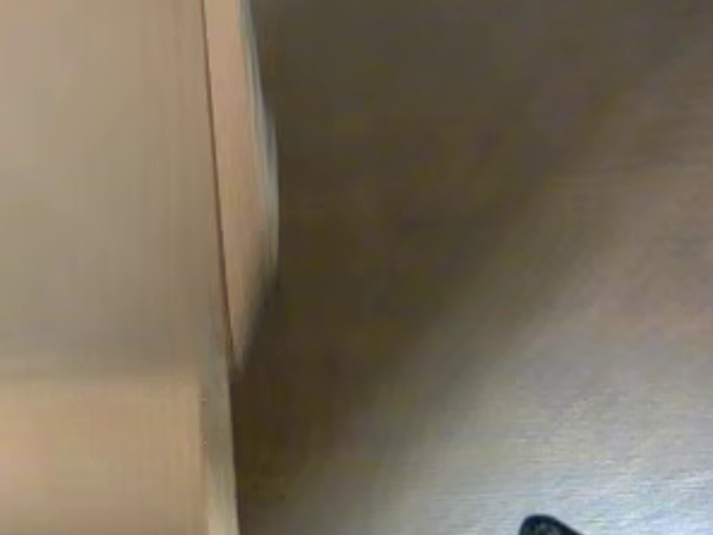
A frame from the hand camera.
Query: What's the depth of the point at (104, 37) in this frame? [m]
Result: The point at (104, 37) sits about 0.22 m away.
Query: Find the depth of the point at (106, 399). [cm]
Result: The point at (106, 399) sits about 21 cm away.
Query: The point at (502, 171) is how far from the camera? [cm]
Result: I'd estimate 24 cm.
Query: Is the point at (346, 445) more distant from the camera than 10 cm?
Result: Yes
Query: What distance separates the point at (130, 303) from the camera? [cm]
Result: Maybe 22 cm.
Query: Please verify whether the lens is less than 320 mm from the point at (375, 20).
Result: Yes
